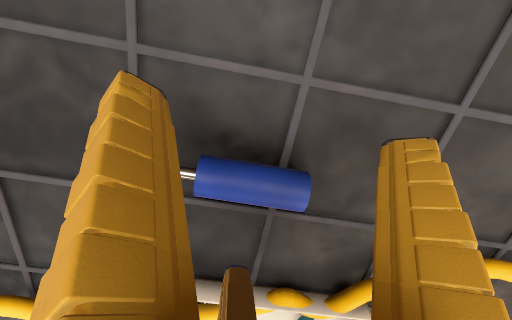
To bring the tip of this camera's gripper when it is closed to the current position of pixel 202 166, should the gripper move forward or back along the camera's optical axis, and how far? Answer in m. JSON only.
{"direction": "forward", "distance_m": 0.024}

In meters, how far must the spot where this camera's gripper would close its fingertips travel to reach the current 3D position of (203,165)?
0.044

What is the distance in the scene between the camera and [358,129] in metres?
0.171

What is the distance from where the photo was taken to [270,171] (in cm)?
16.6

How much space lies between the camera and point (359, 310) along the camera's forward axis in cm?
23.0

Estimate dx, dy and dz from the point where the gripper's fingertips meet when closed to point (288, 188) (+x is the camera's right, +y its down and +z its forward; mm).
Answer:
(18, 5, 27)

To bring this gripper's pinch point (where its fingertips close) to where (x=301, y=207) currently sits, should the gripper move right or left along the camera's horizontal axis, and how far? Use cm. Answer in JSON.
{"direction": "right", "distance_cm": 2.7}

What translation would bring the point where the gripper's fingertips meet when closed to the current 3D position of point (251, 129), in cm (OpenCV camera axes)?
(-0.6, -3.3, 3.6)

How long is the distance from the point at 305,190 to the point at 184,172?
0.078 meters

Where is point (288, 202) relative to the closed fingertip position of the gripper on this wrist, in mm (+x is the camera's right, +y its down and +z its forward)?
(18, 14, 29)

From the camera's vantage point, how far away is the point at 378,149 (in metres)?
0.178

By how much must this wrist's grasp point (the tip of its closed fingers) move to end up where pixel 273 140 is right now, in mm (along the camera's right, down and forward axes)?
(9, -26, 39)

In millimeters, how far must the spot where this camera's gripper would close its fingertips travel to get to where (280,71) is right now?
66

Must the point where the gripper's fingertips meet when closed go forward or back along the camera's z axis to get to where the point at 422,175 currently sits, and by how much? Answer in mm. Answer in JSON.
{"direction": "back", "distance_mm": 43}

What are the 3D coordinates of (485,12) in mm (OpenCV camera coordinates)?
(123, -79, 140)

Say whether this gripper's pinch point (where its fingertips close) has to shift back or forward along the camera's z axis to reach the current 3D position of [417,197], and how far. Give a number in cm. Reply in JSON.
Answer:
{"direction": "back", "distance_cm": 5.1}

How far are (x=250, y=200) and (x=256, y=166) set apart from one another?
0.072 ft

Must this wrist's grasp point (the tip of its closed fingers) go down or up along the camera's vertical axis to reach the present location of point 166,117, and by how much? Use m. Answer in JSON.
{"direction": "up", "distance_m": 0.029}

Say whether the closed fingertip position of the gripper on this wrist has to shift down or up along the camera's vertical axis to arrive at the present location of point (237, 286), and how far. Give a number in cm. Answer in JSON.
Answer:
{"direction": "down", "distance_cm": 5.4}
